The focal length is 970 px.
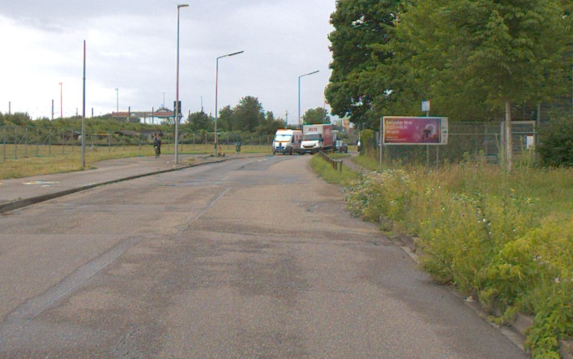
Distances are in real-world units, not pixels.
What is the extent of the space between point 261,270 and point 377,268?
1378 millimetres

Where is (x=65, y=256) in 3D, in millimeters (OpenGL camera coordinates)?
(-2717, -904, -11794)

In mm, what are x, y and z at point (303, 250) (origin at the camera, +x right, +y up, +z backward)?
(225, -900, -12960)

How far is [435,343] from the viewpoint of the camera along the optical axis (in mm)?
7456

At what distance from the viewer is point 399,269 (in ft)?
37.4

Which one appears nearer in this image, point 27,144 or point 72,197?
point 72,197

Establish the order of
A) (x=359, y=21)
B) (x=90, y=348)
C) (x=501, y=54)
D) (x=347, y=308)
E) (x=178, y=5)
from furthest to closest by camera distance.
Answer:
1. (x=359, y=21)
2. (x=178, y=5)
3. (x=501, y=54)
4. (x=347, y=308)
5. (x=90, y=348)

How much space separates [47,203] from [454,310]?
14228 millimetres

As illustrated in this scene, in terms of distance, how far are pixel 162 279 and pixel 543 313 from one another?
423cm

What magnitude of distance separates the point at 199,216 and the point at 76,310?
32.3 ft

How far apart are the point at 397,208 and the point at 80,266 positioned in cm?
665

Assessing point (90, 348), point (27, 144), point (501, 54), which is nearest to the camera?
point (90, 348)

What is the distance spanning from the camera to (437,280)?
10.8m

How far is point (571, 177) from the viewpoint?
84.1 ft

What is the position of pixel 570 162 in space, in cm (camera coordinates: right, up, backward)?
(758, 43, -2635)

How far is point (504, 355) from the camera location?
23.1 ft

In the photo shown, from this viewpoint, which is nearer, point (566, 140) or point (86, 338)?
point (86, 338)

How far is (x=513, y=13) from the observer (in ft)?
91.8

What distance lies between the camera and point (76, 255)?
11907 millimetres

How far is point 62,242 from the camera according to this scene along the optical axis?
13.3 meters

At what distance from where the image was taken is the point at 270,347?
7.13 m

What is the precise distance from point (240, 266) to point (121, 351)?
4.62 metres

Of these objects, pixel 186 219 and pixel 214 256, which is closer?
pixel 214 256
